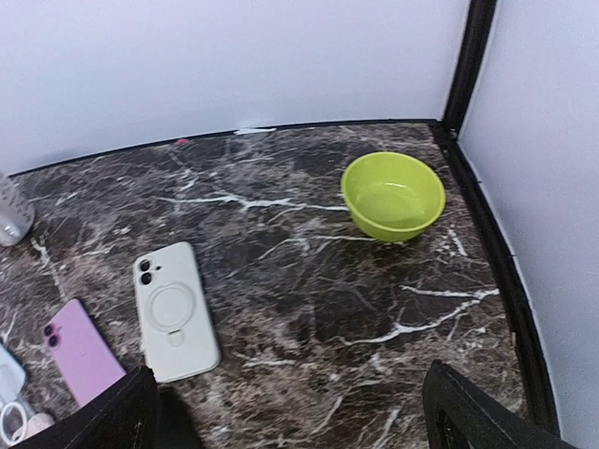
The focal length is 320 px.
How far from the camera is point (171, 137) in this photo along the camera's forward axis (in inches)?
20.51

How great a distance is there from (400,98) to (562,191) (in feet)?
0.980

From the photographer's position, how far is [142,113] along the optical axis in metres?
0.476

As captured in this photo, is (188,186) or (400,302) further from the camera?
(188,186)

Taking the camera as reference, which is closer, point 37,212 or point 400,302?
point 400,302

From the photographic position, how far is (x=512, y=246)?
1.224 ft

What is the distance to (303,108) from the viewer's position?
1.621 ft

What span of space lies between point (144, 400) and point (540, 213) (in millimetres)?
425

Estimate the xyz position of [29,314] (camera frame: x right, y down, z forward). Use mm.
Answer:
(-352, 120, 321)

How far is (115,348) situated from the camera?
29.6cm

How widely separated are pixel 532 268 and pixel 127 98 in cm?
64.4

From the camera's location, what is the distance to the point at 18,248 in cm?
38.9

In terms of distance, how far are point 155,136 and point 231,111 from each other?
14.4cm

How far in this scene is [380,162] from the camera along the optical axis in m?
0.366

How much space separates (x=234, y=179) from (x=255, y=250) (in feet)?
0.389

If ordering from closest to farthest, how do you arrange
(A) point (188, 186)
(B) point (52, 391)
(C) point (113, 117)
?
(B) point (52, 391)
(A) point (188, 186)
(C) point (113, 117)

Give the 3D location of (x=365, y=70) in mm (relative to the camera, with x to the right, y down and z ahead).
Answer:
(114, -235, 440)

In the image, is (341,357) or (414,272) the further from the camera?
(414,272)

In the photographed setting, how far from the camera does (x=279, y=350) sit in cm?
29.0

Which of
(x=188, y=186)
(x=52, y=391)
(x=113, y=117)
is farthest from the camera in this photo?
(x=113, y=117)

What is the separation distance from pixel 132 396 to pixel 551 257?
1.357 feet

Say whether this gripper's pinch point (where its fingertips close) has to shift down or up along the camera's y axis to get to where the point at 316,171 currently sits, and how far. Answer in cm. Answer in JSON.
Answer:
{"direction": "up", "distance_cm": 12.3}

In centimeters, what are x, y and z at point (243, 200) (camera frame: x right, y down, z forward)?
(-5.9, -3.1, 40.3)

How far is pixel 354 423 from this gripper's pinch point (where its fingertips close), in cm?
20.2

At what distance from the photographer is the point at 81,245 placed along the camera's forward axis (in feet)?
1.251

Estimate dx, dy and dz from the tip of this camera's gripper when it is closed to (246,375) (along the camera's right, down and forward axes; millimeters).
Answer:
(-42, 89, 184)

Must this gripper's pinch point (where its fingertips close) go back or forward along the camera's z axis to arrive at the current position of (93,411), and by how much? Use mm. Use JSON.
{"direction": "back", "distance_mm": 31}
